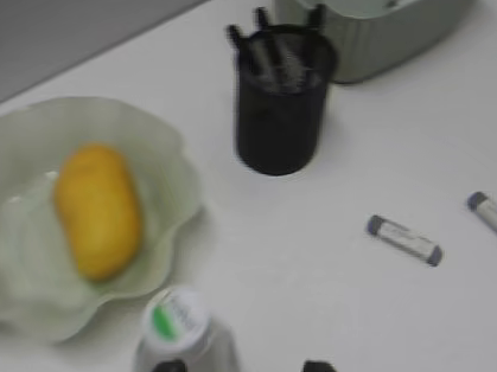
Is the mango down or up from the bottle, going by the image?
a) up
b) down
a)
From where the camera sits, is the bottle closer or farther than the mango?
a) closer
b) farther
a)
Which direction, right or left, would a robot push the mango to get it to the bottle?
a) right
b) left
a)
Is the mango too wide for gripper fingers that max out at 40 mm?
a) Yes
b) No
a)
